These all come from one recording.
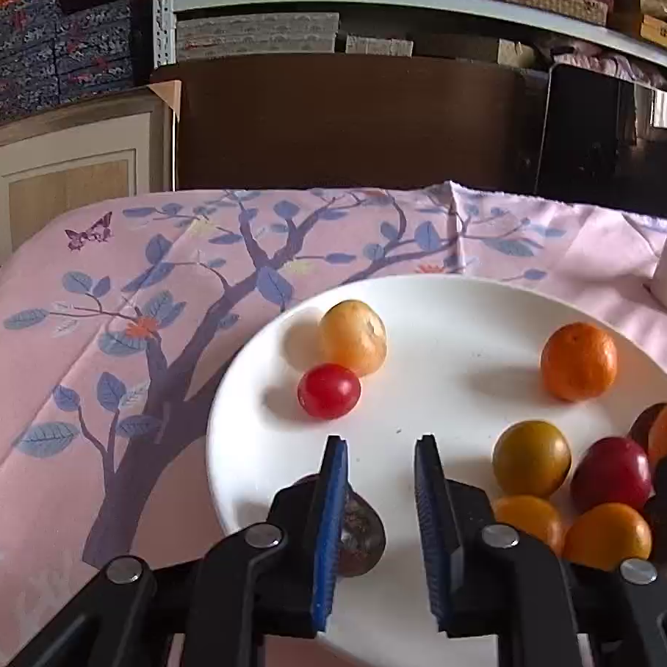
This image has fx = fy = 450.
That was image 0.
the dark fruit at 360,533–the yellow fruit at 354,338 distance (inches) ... 4
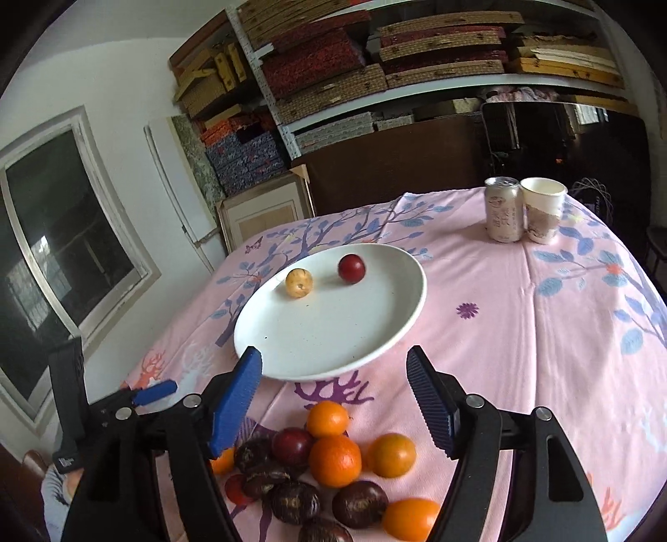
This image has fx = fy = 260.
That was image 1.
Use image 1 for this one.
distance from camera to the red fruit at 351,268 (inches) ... 14
